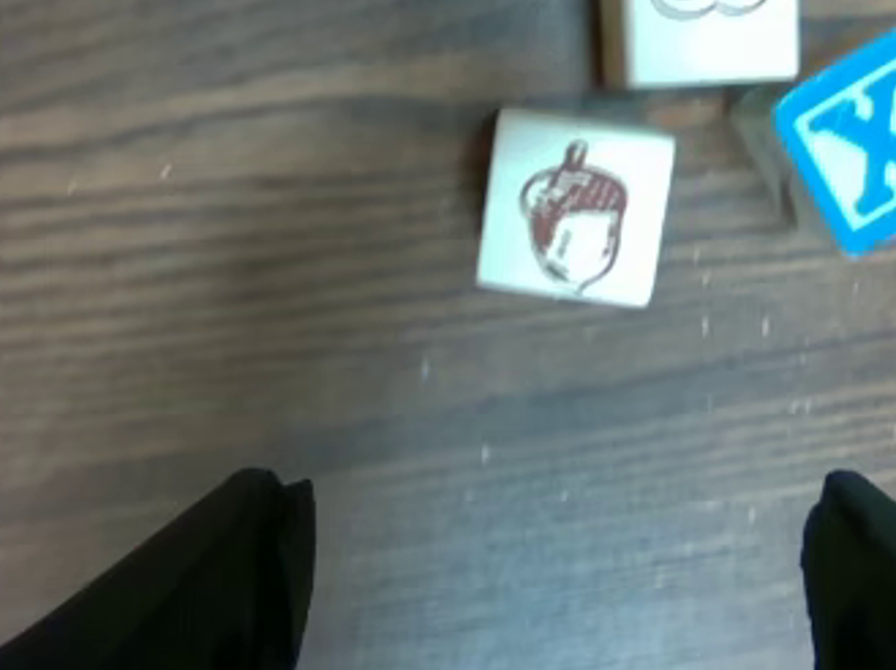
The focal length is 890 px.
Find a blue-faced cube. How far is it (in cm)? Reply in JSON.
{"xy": [872, 123], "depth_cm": 15.0}
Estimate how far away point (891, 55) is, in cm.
14.8
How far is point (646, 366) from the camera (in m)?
0.187
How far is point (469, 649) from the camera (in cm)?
19.5
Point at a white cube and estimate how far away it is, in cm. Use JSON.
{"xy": [576, 197], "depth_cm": 14.9}
